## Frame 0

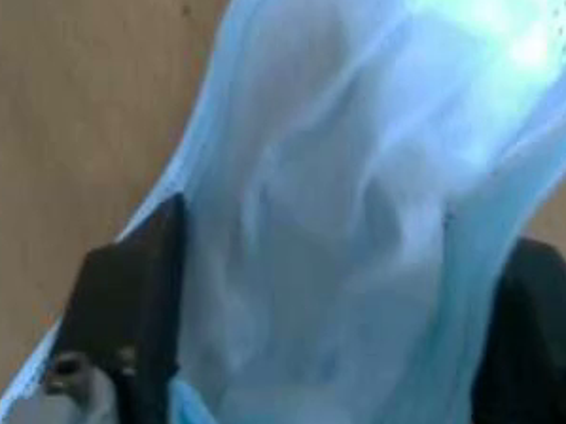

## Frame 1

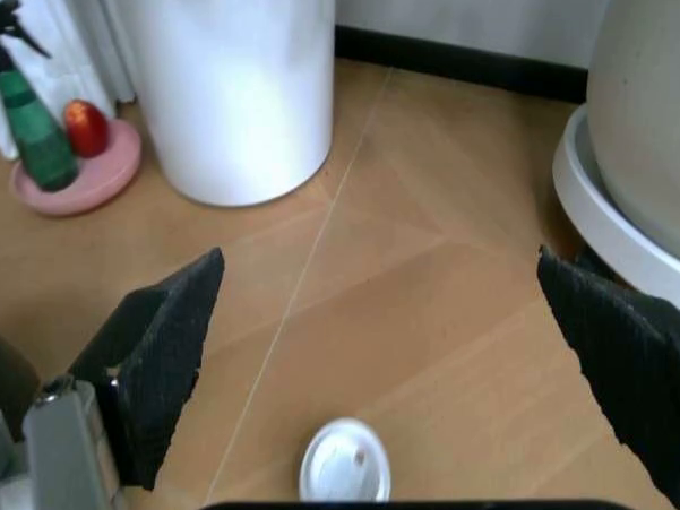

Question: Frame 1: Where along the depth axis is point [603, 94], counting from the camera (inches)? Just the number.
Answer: 19.7

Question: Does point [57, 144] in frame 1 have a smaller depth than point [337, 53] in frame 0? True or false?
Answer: false

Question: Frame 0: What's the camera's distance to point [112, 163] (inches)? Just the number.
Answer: 5.6

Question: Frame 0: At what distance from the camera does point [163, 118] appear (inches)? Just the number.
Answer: 5.7

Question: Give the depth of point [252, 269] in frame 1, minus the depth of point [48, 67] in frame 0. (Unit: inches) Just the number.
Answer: 17.1

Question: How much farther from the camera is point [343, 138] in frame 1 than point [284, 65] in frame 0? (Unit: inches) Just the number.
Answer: 24.7

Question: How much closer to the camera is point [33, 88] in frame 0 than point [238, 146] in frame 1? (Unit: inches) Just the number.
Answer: 17.4

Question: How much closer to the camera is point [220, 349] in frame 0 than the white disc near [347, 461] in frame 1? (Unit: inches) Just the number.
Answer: 10.7

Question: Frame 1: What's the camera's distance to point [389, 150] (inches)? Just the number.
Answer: 29.6

